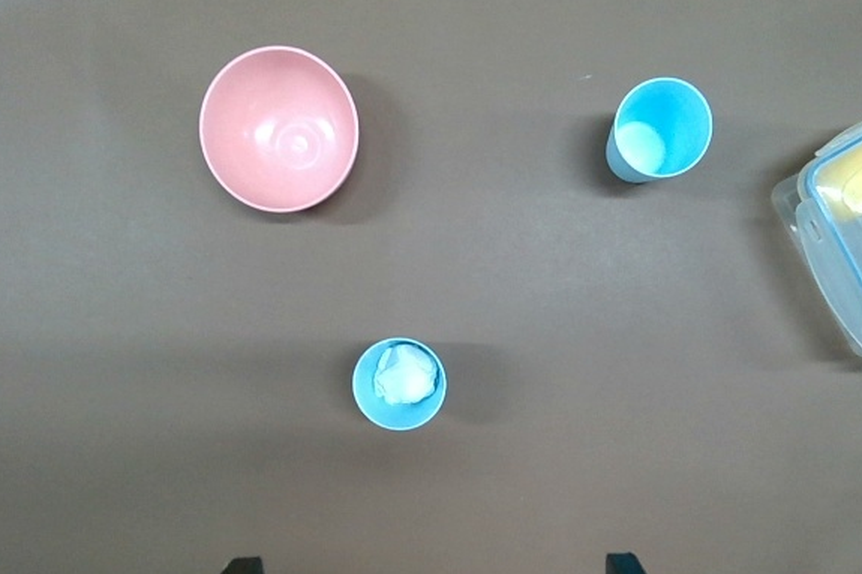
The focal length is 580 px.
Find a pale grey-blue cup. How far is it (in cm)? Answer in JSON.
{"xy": [398, 385], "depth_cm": 53.6}
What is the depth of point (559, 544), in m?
0.57
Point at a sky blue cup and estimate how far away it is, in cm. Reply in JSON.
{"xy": [661, 128], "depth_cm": 50.7}
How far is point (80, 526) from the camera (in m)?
0.57
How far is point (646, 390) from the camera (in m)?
0.55
